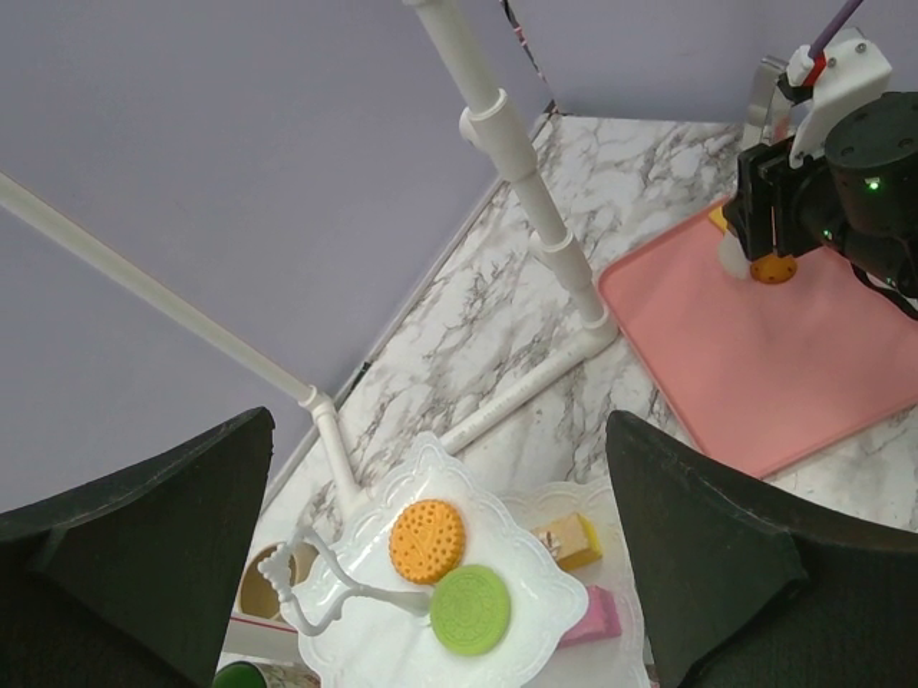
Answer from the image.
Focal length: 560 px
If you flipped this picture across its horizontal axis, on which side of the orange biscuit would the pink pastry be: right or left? right
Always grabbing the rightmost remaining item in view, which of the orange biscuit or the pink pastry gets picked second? the orange biscuit
